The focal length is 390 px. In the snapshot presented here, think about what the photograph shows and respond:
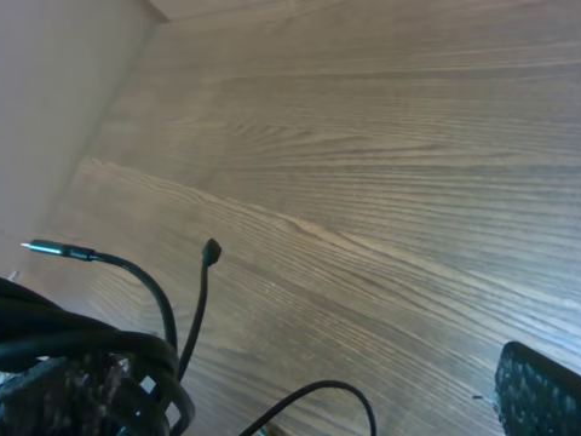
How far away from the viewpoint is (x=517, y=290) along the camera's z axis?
31.2 centimetres

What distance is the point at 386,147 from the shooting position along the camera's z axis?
17.52 inches

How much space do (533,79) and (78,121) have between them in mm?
950

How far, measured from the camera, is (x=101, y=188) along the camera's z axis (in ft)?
2.739

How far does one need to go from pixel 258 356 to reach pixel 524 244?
294 millimetres

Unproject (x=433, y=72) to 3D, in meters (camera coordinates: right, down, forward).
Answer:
(0.167, -0.170, 0.446)

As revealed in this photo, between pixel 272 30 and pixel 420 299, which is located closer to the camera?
pixel 420 299

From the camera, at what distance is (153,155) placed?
0.759 meters

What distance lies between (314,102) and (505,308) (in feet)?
1.187

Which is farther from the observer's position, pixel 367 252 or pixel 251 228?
pixel 251 228

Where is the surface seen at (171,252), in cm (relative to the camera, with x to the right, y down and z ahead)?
(-18.0, 5.2, 60.8)

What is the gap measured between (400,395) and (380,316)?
0.071m

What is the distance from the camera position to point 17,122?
0.873 meters

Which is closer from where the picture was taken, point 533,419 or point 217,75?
point 533,419

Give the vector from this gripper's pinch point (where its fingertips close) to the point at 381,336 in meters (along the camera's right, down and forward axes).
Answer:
(0.082, 0.077, 0.271)

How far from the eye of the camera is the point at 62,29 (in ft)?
2.921

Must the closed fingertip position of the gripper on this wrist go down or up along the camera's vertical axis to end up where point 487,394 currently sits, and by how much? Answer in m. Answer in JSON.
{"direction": "down", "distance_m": 0.104}

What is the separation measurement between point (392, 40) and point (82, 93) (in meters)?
0.768

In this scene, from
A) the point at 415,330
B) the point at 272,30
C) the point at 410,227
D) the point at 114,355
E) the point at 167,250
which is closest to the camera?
the point at 114,355

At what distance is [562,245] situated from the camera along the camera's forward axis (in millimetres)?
304

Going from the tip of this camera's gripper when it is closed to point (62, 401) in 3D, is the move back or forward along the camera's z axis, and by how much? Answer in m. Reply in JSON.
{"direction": "back", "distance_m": 0.020}

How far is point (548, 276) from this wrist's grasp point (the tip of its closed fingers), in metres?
0.290

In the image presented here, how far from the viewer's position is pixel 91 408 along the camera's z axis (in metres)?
0.084

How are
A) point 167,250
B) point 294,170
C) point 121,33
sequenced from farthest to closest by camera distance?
point 121,33
point 167,250
point 294,170

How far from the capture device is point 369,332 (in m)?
0.375

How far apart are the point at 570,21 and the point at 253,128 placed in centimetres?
41.2

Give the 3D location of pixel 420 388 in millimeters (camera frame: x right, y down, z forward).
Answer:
(111, 145, 329)
